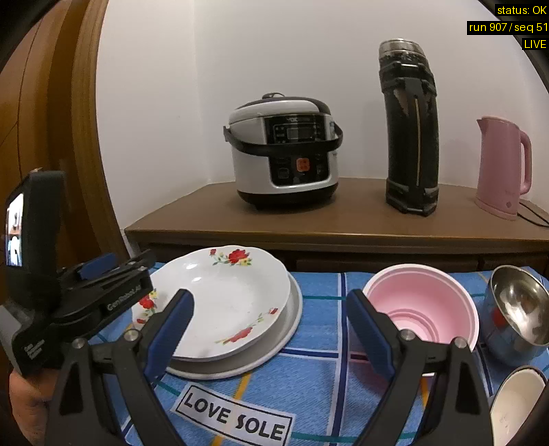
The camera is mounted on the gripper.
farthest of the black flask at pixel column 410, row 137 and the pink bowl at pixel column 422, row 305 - the black flask
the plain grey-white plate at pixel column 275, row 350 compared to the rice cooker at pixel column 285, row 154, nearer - the plain grey-white plate
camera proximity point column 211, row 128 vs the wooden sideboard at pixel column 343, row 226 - the wooden sideboard at pixel column 343, row 226
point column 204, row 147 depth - 69.0 centimeters
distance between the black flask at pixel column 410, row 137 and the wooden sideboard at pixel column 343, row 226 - 19.3 centimeters
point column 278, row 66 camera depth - 50.6 centimeters
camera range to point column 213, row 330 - 20.2 centimeters
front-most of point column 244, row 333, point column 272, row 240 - point column 244, row 333
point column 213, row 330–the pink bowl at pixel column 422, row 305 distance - 22.0 centimeters
